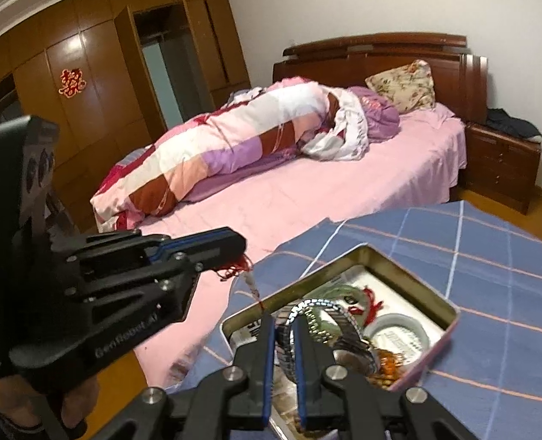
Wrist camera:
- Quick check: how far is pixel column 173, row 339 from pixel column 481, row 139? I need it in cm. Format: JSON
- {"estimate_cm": 179.3}
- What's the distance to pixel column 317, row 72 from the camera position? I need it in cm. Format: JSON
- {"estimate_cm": 206.3}
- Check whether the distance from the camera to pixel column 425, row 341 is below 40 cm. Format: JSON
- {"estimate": true}
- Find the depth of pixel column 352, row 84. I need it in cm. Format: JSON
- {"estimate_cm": 182.8}
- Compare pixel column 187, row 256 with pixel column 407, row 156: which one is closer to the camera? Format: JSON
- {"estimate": "pixel column 187, row 256"}
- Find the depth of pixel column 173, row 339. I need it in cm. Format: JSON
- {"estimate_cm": 46.2}
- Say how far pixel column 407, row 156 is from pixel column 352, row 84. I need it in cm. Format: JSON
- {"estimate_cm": 121.8}
